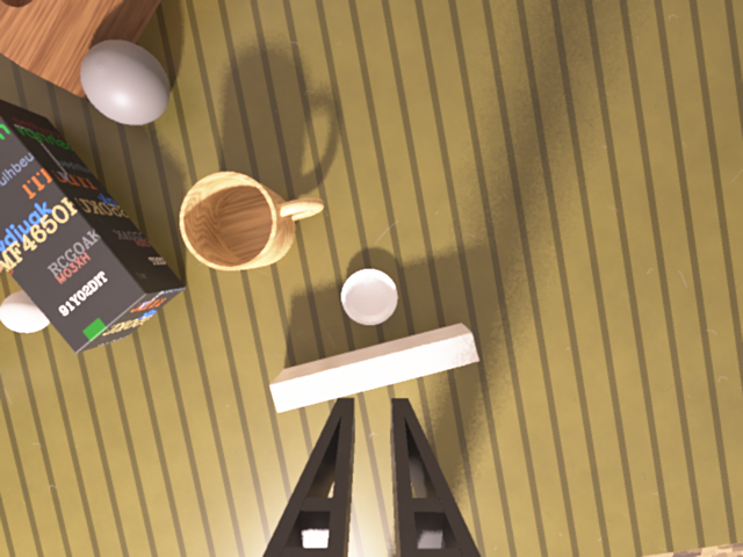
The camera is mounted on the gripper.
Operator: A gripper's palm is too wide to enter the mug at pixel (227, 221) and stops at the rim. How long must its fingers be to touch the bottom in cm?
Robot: approximately 7.0 centimetres
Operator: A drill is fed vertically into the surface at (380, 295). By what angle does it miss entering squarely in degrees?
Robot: approximately 0°
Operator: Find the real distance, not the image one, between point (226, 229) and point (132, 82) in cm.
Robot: approximately 13.8 centimetres
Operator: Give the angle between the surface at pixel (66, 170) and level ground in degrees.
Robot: approximately 90°
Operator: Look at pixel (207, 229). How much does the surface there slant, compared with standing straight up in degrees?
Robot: approximately 1°
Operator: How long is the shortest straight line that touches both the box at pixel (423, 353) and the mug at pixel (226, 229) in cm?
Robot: approximately 10.2 centimetres
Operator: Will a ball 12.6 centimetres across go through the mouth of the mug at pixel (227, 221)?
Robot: no
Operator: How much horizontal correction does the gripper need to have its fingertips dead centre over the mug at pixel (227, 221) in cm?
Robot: approximately 13.9 centimetres
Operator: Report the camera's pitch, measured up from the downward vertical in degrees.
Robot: approximately 4°
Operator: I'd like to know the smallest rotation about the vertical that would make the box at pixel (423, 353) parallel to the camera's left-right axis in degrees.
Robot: approximately 15°
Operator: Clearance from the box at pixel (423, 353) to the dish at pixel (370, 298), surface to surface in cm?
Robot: approximately 2.2 centimetres
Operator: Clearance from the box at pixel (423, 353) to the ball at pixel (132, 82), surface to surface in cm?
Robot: approximately 25.6 centimetres
